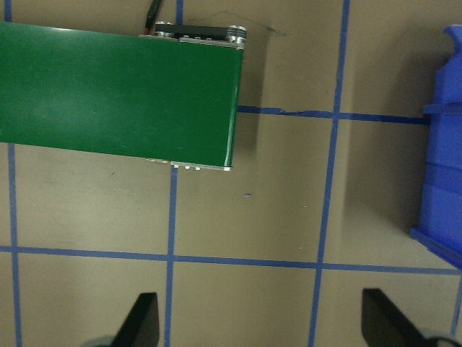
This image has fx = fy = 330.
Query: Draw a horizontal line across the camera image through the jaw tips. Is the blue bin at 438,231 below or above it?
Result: above
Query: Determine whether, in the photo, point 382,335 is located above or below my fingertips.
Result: below
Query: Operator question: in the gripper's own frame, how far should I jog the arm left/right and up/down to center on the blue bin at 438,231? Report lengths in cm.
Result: 27.9 centimeters right, 5.3 centimeters down
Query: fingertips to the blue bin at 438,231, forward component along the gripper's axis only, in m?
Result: approx. 0.307 meters
